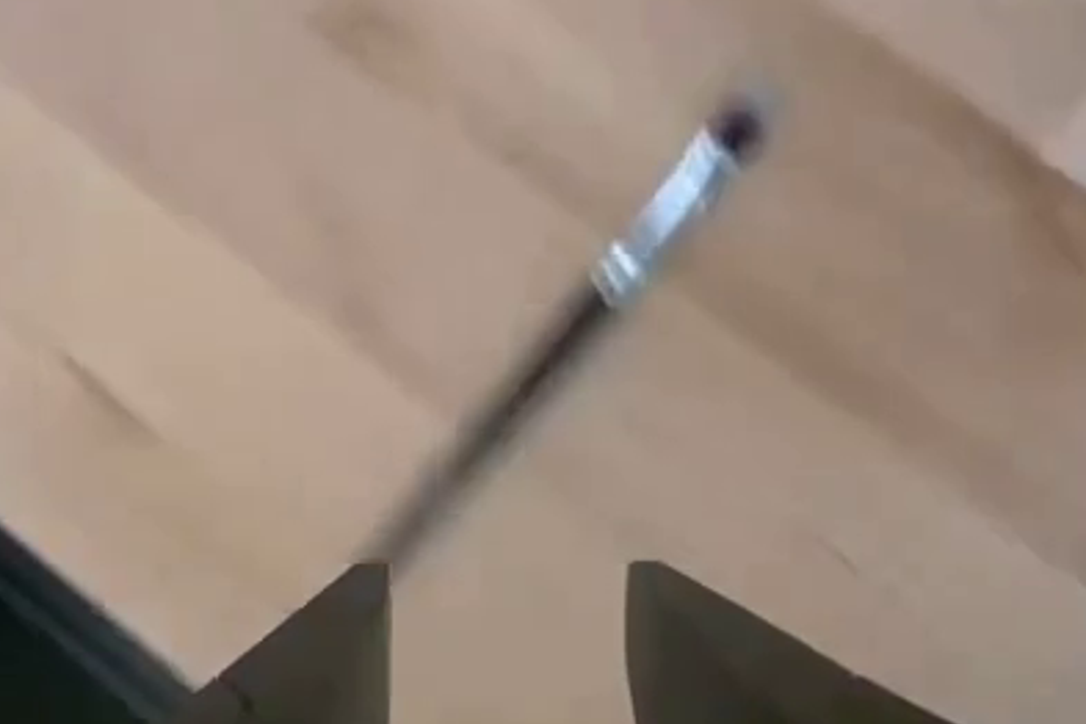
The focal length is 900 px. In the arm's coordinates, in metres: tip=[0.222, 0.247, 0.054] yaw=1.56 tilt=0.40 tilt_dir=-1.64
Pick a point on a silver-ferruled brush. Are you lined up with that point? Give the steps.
Silver-ferruled brush: pixel (562, 335)
Spot straight below the gripper: (630, 432)
Offset right in the picture ~ -0.013 m
Offset up in the picture ~ 0.018 m
Picture right, in the arm's axes = (cos(yaw), sin(yaw)) = (cos(1.56), sin(1.56)) = (0.011, 1.000)
Picture up, in the arm's axes = (-sin(yaw), cos(yaw)) = (-1.000, 0.011)
Move = offset right * picture right + offset up * picture up = -0.013 * (0.011, 1.000) + 0.018 * (-1.000, 0.011) = (-0.018, -0.013) m
Target = tip + move = (0.222, 0.247) + (-0.018, -0.013) = (0.204, 0.234) m
Distance to move = sqrt((-0.018)**2 + (-0.013)**2) = 0.022 m
Lined up (within 0.02 m)? 0.022 >= 0.02, so no
